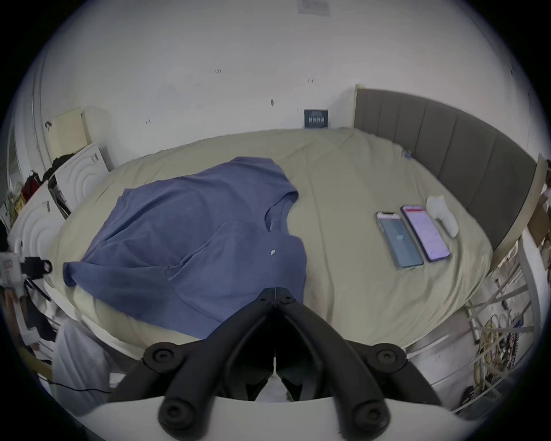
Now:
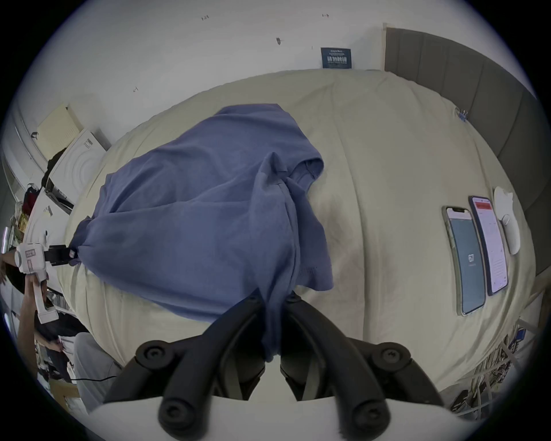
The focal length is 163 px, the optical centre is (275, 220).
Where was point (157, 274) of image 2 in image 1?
[191, 251]
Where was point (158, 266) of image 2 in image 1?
[192, 246]
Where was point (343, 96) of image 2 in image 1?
[315, 154]
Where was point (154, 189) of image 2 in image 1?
[186, 203]
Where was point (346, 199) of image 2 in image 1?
[310, 211]
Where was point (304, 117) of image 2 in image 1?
[288, 169]
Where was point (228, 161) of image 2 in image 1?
[243, 191]
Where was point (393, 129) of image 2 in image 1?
[345, 174]
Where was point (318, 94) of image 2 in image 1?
[299, 152]
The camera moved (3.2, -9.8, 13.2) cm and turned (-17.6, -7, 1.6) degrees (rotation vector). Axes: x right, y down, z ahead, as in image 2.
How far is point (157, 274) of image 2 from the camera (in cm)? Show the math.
Same point in image 1: (191, 251)
Lens distortion: too large to triangulate
Depth ≈ 17.0 cm
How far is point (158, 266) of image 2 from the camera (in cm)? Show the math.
Same point in image 1: (192, 246)
Lens distortion: too large to triangulate
Depth ≈ 17.5 cm
